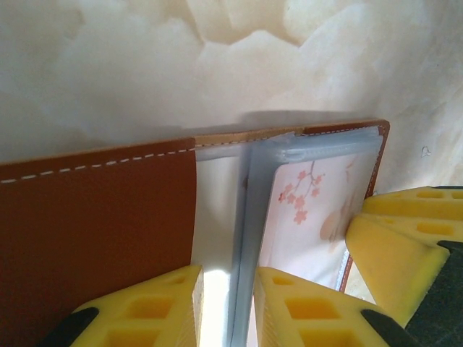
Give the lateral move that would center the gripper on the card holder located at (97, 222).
3 centimetres left.

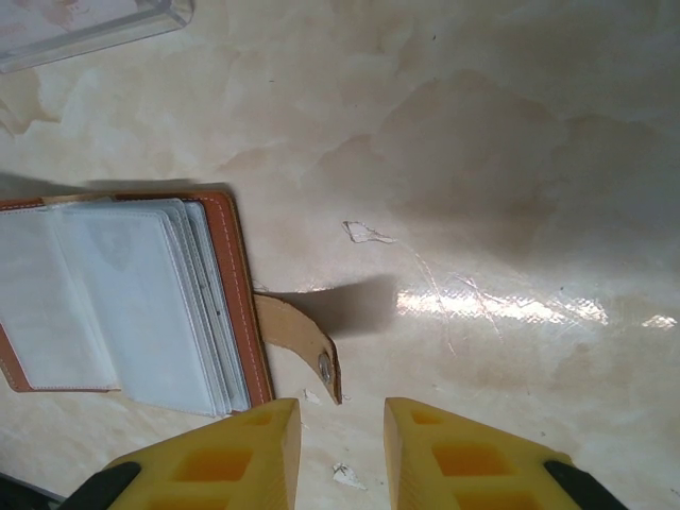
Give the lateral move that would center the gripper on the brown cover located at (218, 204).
4 centimetres left.

